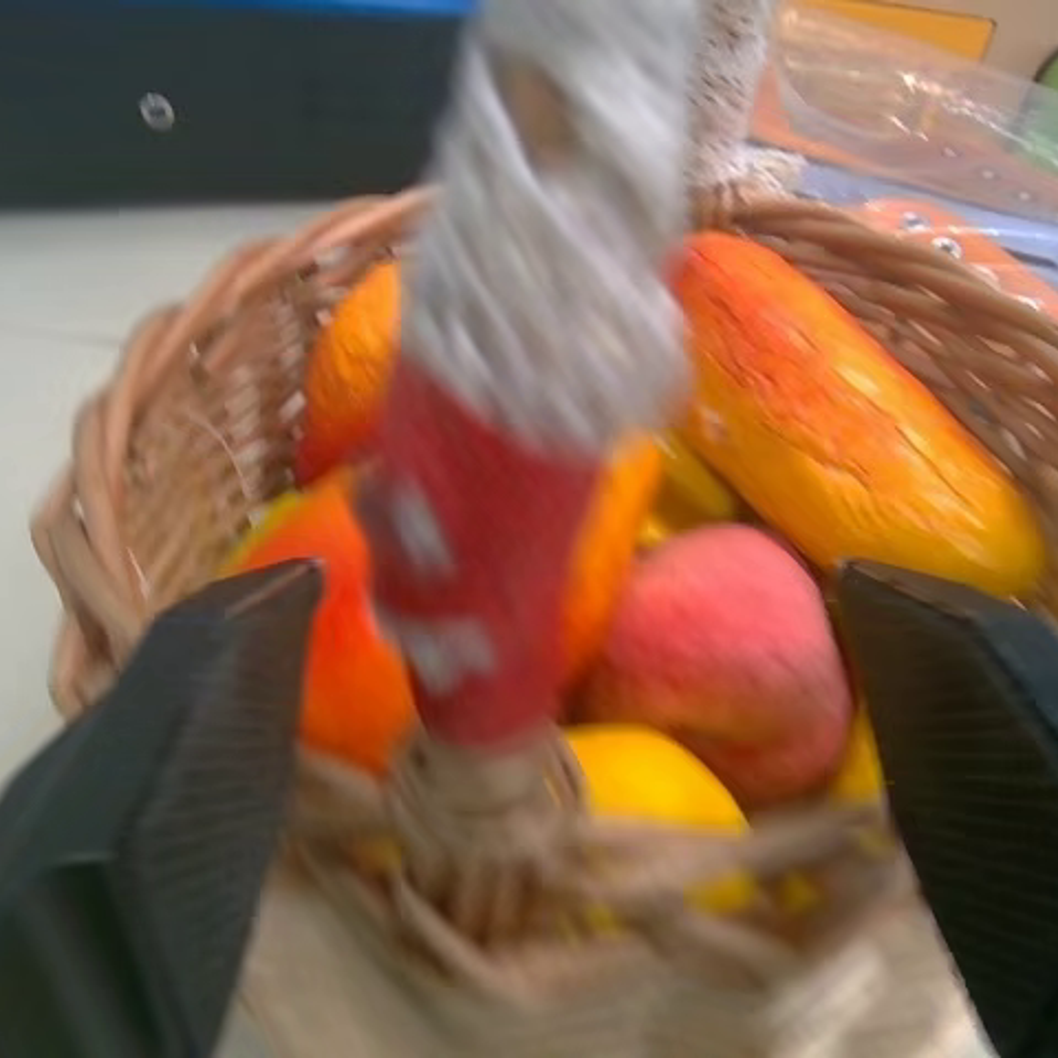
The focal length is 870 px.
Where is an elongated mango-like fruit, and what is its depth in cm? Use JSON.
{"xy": [838, 446], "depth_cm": 18.3}
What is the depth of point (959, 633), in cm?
7.6
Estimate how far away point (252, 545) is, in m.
0.15
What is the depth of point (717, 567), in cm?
16.7
